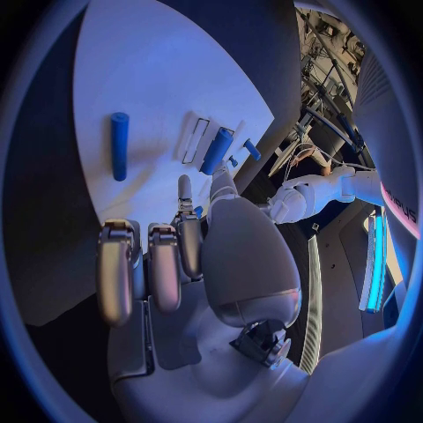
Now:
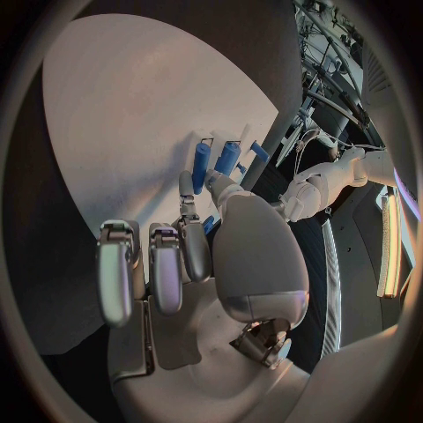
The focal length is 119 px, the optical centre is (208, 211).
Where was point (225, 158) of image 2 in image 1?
[218, 142]
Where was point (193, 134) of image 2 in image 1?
[191, 113]
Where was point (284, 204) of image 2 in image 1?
[270, 206]
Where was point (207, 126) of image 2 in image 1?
[206, 111]
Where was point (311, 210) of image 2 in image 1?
[296, 215]
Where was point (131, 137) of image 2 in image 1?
[141, 100]
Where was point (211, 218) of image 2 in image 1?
[201, 208]
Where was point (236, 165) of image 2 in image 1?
[229, 156]
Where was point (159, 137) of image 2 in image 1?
[164, 107]
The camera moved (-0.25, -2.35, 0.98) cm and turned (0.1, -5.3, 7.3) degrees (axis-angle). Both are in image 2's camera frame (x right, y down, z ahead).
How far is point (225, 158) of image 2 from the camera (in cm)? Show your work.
Same point in image 1: (218, 142)
Lens distortion: too large to triangulate
Depth by eye ~ 13.8 cm
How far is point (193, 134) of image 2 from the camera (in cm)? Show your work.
Same point in image 1: (191, 113)
Lens distortion: too large to triangulate
Depth by eye ~ 11.0 cm
